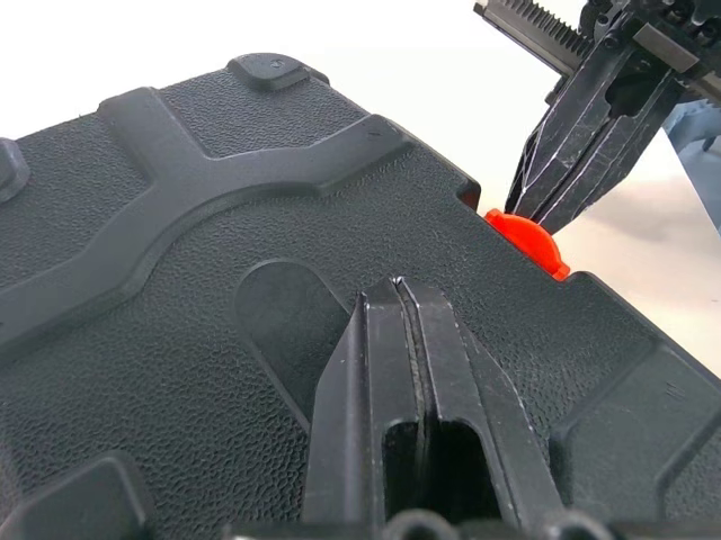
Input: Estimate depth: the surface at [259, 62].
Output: About 16.3 centimeters from the camera.
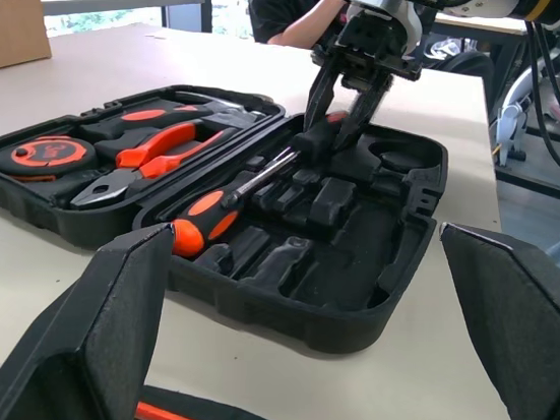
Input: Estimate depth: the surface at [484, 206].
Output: About 31.1 centimeters from the camera.
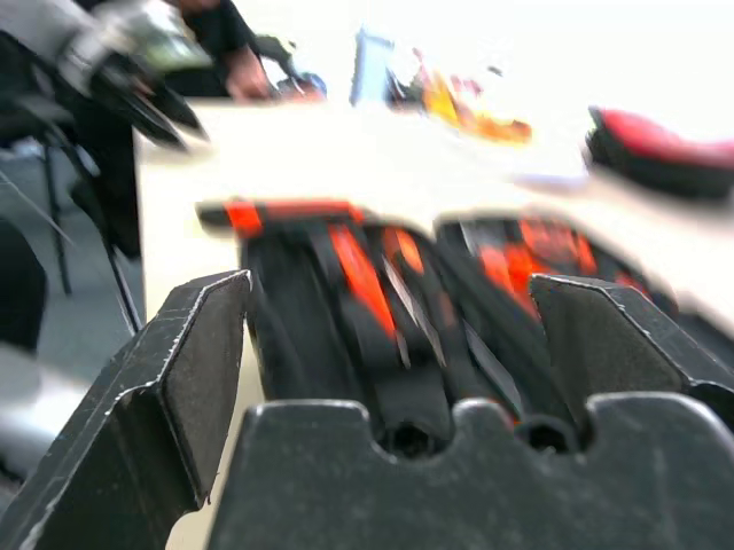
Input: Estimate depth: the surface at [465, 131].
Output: About 61.5 centimeters from the camera.
